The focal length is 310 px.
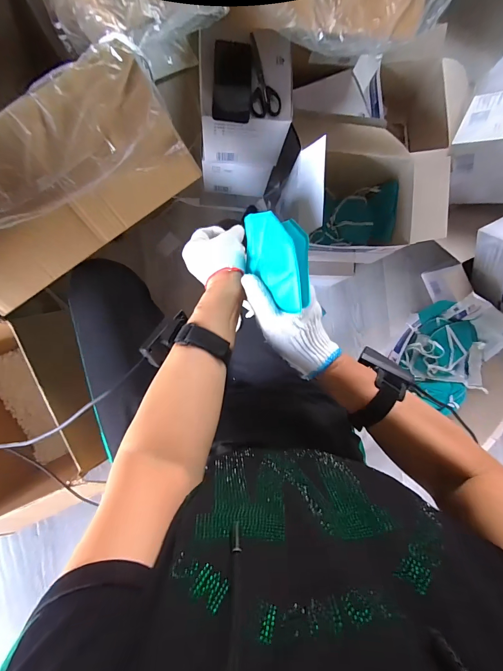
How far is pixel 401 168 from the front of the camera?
2.352 feet

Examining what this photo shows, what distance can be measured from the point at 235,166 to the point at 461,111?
2.385ft

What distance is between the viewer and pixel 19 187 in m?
0.426

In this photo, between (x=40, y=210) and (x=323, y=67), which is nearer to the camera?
(x=40, y=210)

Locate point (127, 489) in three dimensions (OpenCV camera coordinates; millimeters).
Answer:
(-95, 118, 235)

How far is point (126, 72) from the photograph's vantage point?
429mm

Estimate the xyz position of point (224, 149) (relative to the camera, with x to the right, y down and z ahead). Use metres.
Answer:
(-0.067, -0.461, 0.762)

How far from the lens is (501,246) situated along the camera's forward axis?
0.828 meters

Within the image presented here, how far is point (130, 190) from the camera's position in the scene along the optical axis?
47.1cm

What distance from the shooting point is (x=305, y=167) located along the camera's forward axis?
649 millimetres

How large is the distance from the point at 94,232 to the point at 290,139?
513 mm

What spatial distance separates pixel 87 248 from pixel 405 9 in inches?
28.39

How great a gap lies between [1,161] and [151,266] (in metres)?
0.537

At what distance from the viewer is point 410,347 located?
936mm

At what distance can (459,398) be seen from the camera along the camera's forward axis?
90.9 centimetres

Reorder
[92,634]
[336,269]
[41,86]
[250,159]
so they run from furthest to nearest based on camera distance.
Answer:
[336,269]
[250,159]
[41,86]
[92,634]

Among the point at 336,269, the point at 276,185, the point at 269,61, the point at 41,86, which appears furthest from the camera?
the point at 276,185

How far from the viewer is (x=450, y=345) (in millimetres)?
911

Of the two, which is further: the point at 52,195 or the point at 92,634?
the point at 52,195

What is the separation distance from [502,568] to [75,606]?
0.827 ft

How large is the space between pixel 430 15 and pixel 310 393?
0.765 meters

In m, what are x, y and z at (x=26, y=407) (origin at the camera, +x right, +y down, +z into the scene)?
(-0.639, 0.204, 0.874)

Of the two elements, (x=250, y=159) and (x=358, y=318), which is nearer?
(x=250, y=159)
